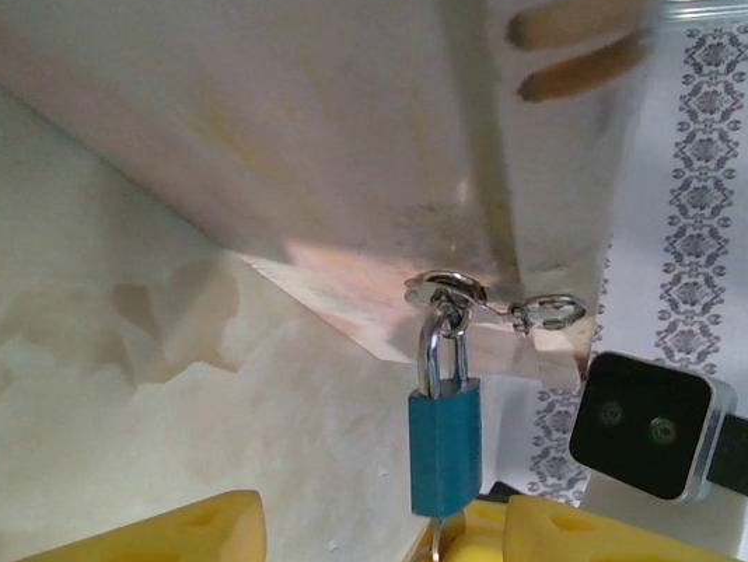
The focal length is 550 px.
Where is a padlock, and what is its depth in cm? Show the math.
Pixel: (443, 405)
Endpoints: (445, 300), (445, 516)
Size in pixels = 516 - 300 = 216 px
Actual size ~ 4.3 cm
Depth = focal length * actual size / size in pixels = 550 * 4.3 / 216 = 10.9 cm
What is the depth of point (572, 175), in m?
0.07
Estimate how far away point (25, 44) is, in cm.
6.7
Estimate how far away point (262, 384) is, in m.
0.15
